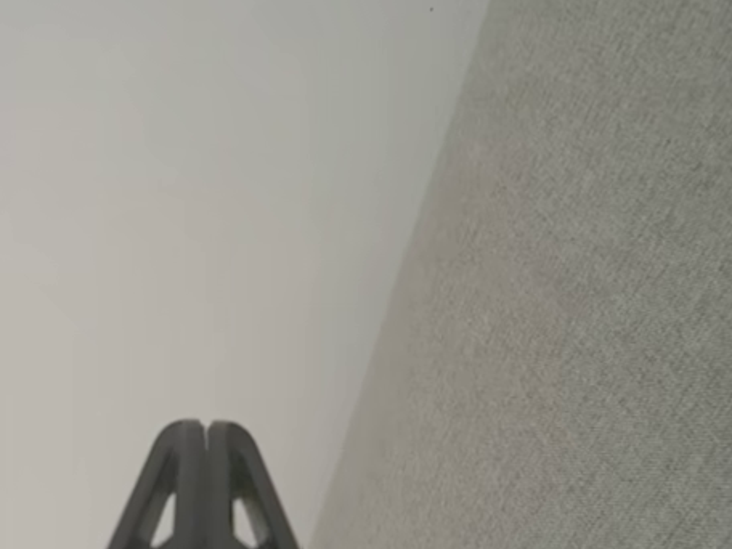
Between the spot at (x=678, y=207) and the spot at (x=390, y=394), the one that lies farther from the camera is the spot at (x=390, y=394).
In this photo, of the spot at (x=565, y=427) and the spot at (x=520, y=217), the more distant one is the spot at (x=520, y=217).
Between the spot at (x=530, y=434) and the spot at (x=718, y=239), the object deeper in the scene is the spot at (x=530, y=434).
The vector from the spot at (x=390, y=394) to the spot at (x=718, y=239) has a length of 0.21 m.
The depth at the spot at (x=652, y=196) is 0.23 m.
The spot at (x=520, y=217) lies at a distance from the spot at (x=565, y=427) of about 0.08 m.
